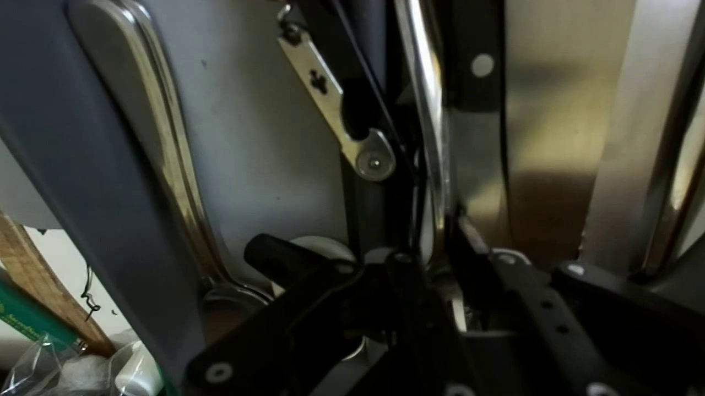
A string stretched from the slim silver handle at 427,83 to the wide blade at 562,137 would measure 0.05 m.
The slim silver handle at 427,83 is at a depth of 0.14 m.
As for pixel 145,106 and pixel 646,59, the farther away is pixel 145,106.
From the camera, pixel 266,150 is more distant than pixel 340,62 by 0.04 m.
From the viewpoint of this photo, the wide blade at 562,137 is 0.15 m away.
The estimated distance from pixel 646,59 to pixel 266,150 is 0.14 m.
